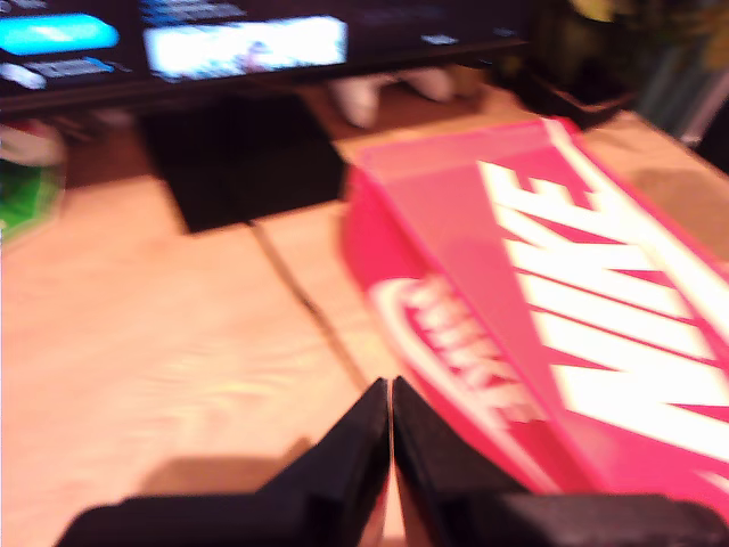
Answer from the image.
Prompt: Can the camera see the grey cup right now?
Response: no

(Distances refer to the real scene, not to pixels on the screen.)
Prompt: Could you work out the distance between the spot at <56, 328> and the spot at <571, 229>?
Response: 15.3 inches

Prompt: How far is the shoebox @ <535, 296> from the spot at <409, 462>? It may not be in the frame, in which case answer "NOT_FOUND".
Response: 10.1 inches

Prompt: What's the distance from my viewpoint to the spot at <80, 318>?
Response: 15.4 inches

